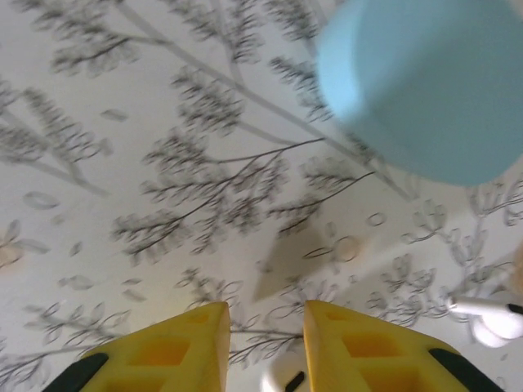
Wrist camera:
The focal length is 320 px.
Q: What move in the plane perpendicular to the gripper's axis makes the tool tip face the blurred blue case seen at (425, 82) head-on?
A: 34 millimeters right, 65 millimeters up
